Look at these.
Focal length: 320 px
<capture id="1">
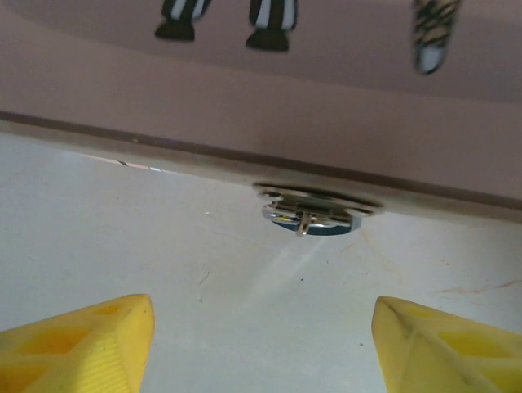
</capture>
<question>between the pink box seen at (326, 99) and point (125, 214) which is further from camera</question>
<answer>point (125, 214)</answer>
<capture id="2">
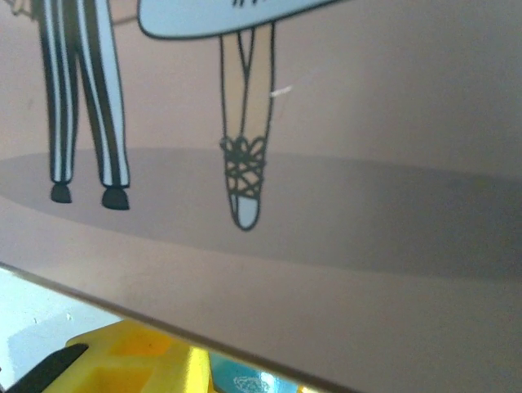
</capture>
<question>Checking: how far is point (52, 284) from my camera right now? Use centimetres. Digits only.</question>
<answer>6.1</answer>
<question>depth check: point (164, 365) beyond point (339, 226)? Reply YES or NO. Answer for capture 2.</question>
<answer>YES</answer>
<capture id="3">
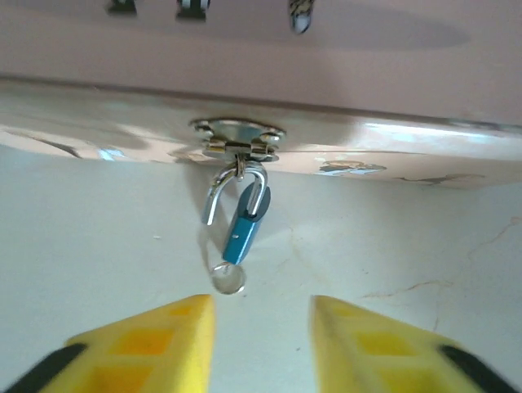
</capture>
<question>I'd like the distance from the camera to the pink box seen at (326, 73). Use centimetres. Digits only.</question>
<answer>6.9</answer>
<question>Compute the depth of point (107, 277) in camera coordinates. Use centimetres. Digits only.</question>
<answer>14.7</answer>
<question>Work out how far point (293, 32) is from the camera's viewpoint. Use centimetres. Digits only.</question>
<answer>7.0</answer>
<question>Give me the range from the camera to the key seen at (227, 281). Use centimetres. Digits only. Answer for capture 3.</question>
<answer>14.8</answer>
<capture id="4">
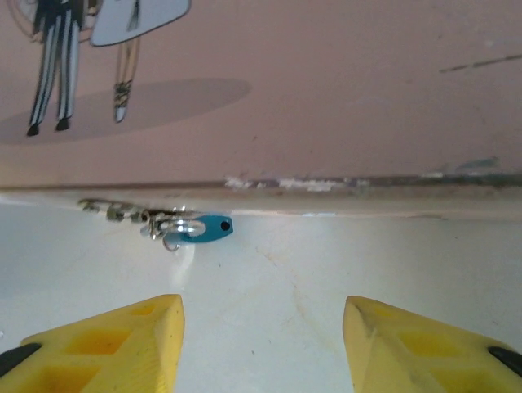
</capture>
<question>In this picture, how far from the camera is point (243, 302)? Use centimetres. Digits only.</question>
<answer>15.2</answer>
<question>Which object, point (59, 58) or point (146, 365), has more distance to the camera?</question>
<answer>point (59, 58)</answer>
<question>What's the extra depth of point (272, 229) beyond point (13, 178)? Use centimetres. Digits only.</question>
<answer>5.2</answer>
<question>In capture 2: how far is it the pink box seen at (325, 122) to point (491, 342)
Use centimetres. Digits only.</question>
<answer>2.5</answer>
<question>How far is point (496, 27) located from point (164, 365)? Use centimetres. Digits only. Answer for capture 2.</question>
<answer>6.6</answer>
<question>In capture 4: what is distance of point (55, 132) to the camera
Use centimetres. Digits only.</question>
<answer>9.2</answer>
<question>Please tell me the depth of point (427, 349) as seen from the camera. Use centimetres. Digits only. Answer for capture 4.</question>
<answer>6.8</answer>
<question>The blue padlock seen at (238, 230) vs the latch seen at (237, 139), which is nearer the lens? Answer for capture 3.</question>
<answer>latch</answer>
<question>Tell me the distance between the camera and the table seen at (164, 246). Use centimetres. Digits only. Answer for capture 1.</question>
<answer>14.1</answer>
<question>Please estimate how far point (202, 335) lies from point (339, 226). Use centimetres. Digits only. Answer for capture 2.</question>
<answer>2.5</answer>
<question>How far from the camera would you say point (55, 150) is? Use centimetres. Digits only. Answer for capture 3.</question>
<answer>13.6</answer>
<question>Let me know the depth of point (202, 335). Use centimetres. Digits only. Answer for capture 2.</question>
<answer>4.4</answer>
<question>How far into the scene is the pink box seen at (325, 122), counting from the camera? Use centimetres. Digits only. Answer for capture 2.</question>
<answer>3.2</answer>
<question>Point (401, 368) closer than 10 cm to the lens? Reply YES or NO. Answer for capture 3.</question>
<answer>YES</answer>
